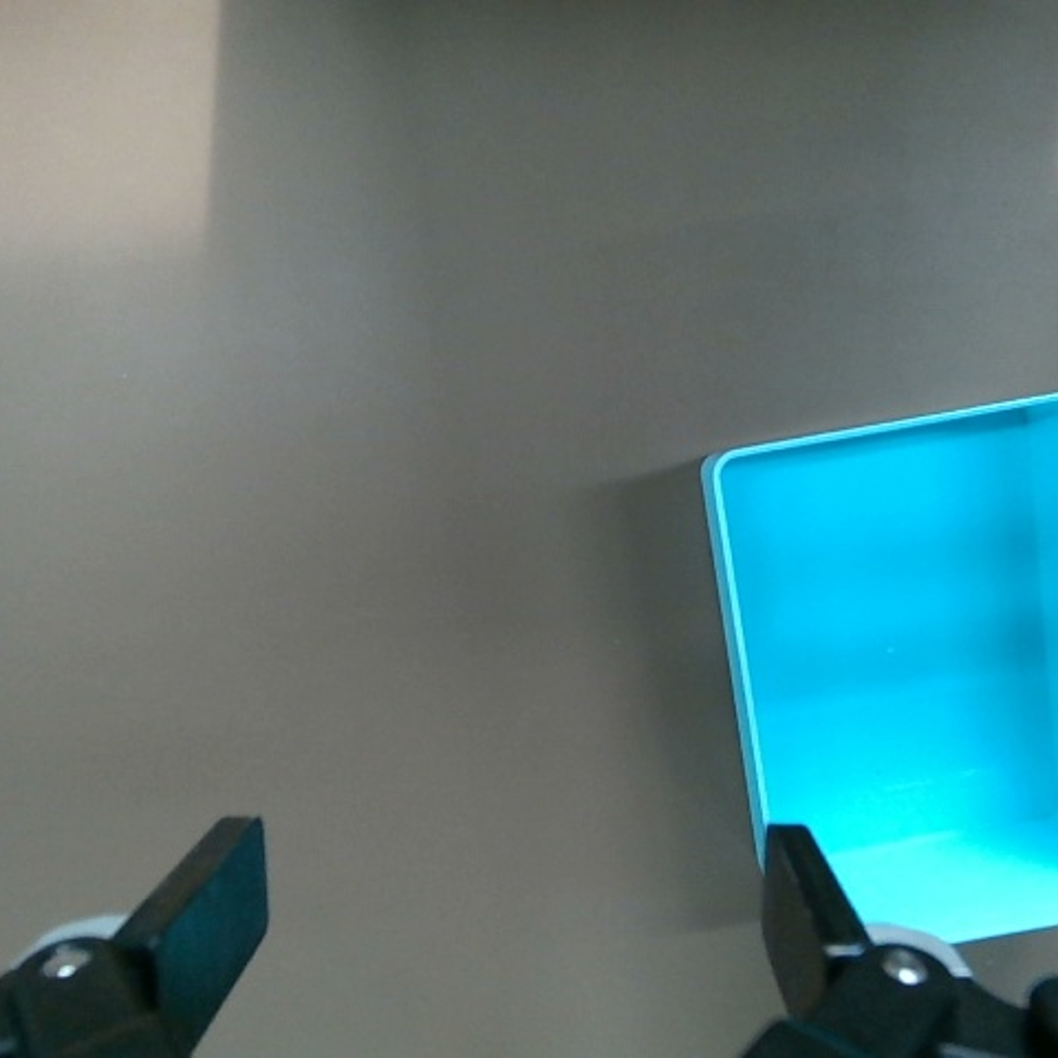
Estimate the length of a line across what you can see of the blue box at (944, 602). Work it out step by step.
Actual span ~ 31.3 cm
Endpoints: (918, 420), (994, 935)
Span in the image = sqrt((994 - 918)**2 + (935 - 420)**2) = 521 px
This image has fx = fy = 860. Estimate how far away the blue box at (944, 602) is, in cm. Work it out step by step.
Depth = focal length * actual span / span in the image = 860 * 31.3 / 521 = 51.7 cm
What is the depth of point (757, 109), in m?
0.516
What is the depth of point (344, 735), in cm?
55.8
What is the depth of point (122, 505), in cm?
53.7
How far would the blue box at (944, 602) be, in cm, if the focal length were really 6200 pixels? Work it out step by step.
Depth = focal length * actual span / span in the image = 6200 * 31.3 / 521 = 372.5 cm
